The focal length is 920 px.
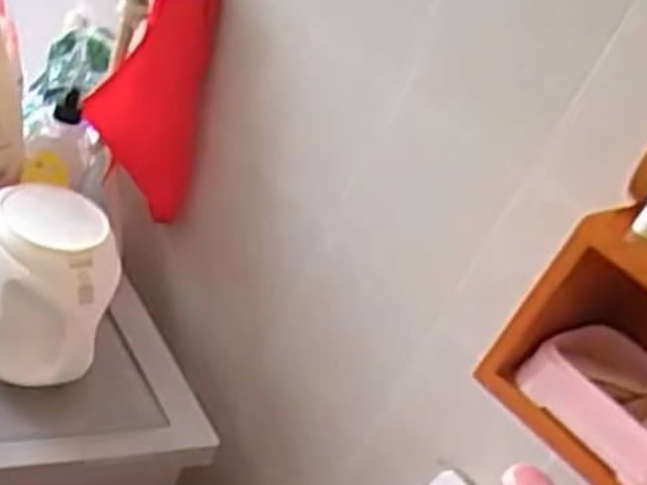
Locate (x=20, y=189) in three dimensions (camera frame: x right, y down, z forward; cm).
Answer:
(-27.9, -5.3, 83.6)

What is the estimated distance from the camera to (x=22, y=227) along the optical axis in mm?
779

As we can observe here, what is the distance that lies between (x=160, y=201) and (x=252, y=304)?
16.6 centimetres

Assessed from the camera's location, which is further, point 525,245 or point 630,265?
point 525,245

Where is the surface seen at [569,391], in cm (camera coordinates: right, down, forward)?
(15.7, 10.4, 68.8)

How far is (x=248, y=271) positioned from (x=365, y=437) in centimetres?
23.5

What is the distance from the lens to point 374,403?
1033 millimetres

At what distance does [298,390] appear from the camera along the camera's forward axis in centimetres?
107.1

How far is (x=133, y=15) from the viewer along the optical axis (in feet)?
3.253

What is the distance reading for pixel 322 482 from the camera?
3.338 feet

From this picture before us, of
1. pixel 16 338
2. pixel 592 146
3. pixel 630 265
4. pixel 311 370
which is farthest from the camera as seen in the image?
pixel 311 370

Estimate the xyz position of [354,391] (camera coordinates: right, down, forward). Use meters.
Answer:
(0.028, 0.165, 1.049)

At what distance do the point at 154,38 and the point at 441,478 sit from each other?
1.729 ft

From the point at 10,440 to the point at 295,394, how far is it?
0.378 metres

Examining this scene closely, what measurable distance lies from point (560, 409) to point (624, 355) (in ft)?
0.189

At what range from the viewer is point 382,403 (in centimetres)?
102.8

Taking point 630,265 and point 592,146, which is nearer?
point 630,265

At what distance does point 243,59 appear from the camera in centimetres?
102.3

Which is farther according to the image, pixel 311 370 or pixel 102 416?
pixel 311 370

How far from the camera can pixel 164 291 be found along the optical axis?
114.6 cm

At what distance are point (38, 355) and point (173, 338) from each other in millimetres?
348

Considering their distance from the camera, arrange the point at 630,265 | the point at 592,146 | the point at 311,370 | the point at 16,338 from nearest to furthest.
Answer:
the point at 630,265
the point at 16,338
the point at 592,146
the point at 311,370

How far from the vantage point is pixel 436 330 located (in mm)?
1010
